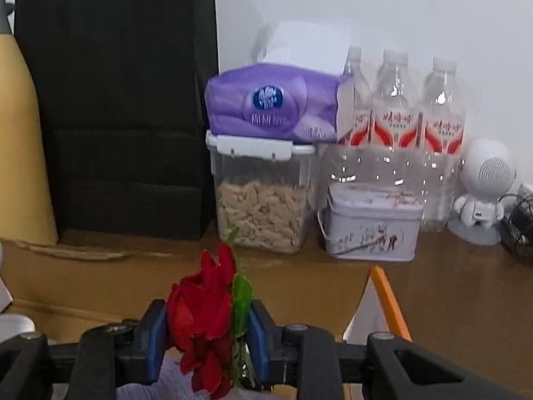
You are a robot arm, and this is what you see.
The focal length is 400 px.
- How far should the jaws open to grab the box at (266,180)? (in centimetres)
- 10.7cm or so.
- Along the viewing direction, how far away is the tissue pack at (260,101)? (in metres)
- Depth: 0.365m.
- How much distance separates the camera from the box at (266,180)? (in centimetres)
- 40.1cm from the camera.
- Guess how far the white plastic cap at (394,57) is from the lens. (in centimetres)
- It's roughly 41.5cm from the lens.
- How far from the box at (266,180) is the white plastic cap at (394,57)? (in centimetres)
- Estimated: 22.7cm.
